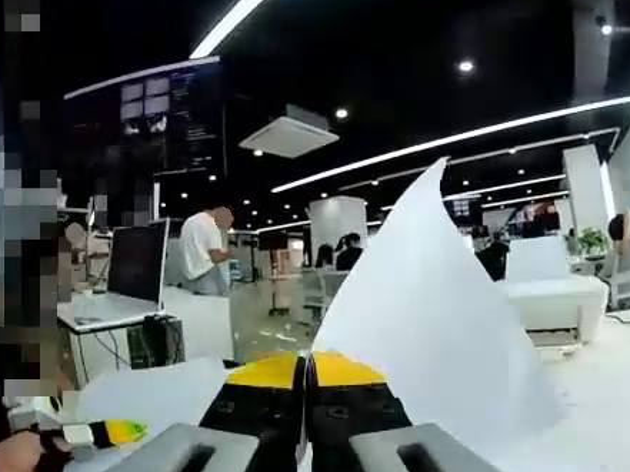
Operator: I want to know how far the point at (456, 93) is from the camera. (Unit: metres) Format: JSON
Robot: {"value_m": 2.880}
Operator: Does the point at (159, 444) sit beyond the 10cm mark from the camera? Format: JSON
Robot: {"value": false}
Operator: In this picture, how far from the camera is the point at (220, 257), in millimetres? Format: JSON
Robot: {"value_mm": 2258}
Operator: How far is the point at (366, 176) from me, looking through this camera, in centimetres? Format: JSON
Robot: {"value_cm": 544.9}
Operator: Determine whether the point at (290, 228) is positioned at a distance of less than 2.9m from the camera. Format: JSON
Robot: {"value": false}
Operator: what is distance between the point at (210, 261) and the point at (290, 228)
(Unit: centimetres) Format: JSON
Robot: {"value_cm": 355.5}
